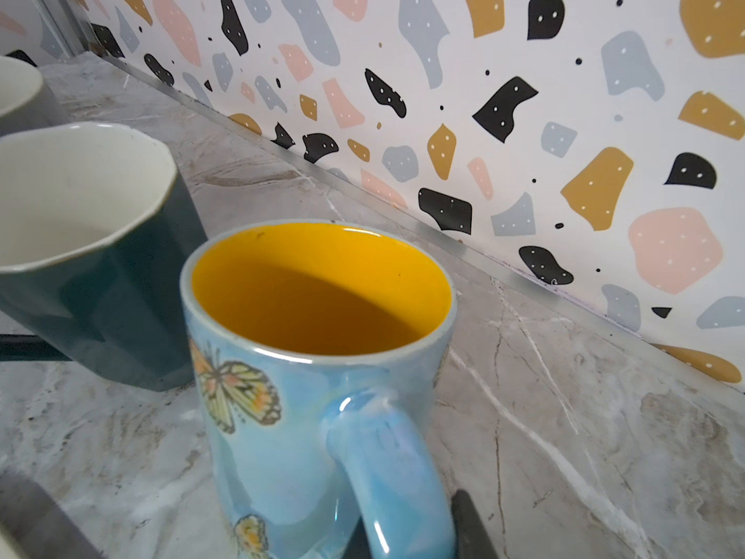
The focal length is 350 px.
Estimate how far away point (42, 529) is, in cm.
16.5
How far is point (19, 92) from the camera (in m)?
0.208
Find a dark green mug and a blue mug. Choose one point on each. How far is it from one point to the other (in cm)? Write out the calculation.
Dark green mug: pixel (63, 222), depth ~ 16.9 cm
Blue mug: pixel (303, 389), depth ~ 8.2 cm
Offset in the image plane ~ 15.4 cm
Depth offset = 16.9 - 8.2 = 8.7 cm
Distance = sqrt(offset in the image plane**2 + depth offset**2) = sqrt(15.4**2 + 8.7**2) = 17.7 cm
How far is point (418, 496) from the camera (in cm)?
7.1
